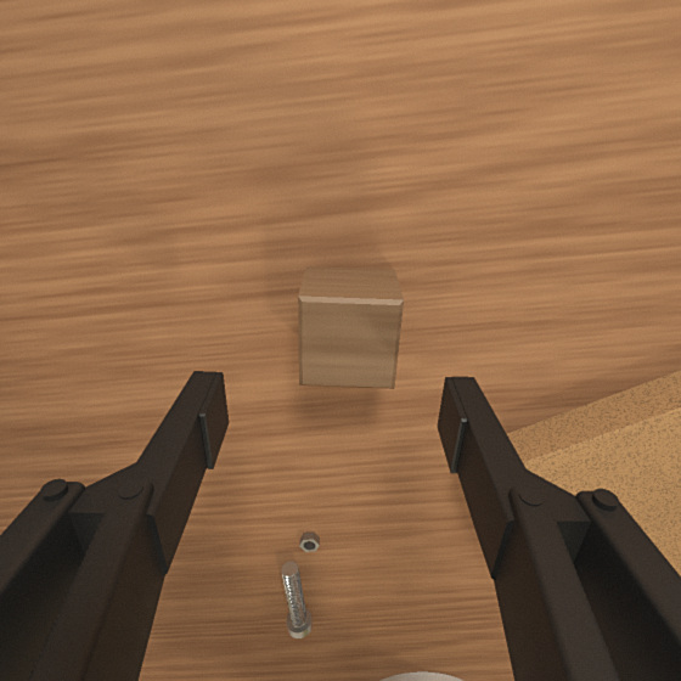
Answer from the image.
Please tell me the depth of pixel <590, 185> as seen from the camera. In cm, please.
16.2

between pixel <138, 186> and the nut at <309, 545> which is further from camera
nut at <309, 545>

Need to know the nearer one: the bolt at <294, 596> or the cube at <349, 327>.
cube

